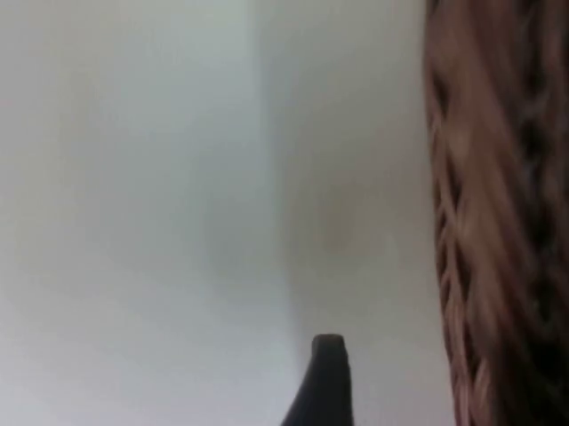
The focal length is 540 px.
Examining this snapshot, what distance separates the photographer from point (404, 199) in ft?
0.56

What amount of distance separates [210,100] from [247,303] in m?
0.06

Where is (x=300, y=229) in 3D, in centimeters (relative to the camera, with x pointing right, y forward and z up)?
(0.4, 16.4, -0.2)

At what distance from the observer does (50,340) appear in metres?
0.15

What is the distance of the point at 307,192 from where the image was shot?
16.4 cm

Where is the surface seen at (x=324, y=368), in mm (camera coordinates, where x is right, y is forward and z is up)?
(8, 126, -34)

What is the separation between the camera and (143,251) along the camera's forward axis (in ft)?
0.51

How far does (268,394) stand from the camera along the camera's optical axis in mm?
167

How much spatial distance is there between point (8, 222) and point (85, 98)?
0.127ft

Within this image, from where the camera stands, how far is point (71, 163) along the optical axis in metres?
0.15

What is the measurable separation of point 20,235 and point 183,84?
0.196 ft

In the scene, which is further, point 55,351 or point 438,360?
point 438,360

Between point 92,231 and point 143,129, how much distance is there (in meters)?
0.03

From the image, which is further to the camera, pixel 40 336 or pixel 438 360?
pixel 438 360

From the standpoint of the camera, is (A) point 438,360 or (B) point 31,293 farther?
(A) point 438,360

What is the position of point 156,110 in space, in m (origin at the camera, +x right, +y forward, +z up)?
(-0.037, 0.151, 0.031)

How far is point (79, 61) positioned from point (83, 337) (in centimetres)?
7.5

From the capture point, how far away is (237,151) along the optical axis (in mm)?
158

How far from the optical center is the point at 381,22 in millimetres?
163

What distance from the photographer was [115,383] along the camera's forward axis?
157 millimetres
